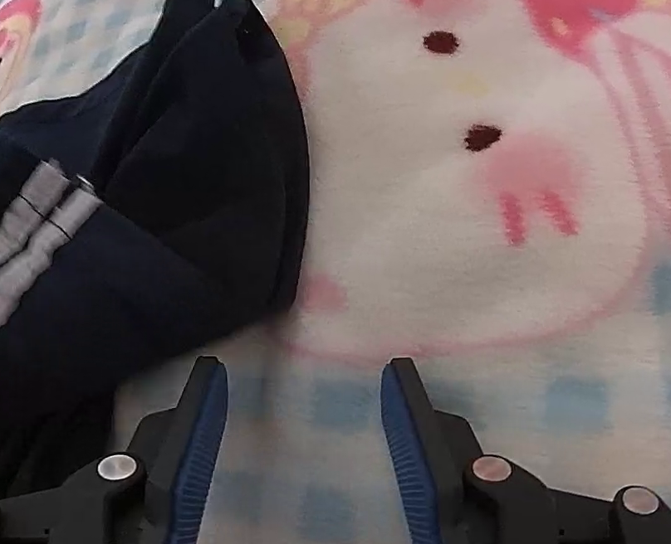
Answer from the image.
The camera sees point (457,210) at a depth of 13.0 cm.
Between point (271,338) and point (570,282), the more distant from the lens is point (271,338).
Point (568,109) has a depth from the camera of 12.7 cm.
